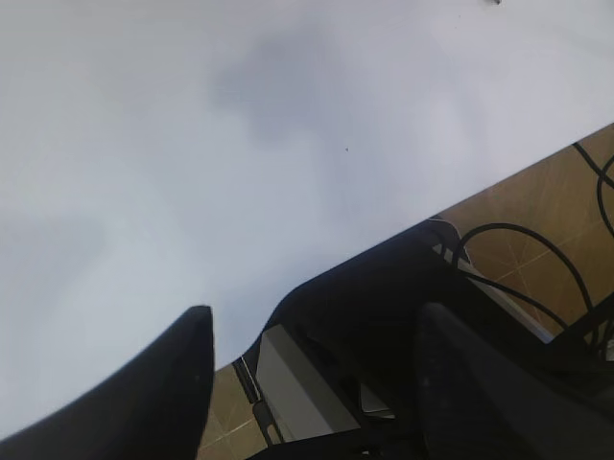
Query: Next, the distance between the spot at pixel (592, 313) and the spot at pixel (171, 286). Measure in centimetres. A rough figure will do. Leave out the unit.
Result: 48
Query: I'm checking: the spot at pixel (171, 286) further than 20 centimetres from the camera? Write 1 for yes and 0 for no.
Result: 1
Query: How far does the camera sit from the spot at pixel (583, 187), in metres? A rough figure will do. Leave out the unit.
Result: 1.27
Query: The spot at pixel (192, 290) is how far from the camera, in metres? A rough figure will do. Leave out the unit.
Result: 0.30
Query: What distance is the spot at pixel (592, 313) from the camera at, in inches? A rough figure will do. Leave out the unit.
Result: 21
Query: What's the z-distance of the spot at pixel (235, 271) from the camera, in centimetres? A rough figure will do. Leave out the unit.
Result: 31
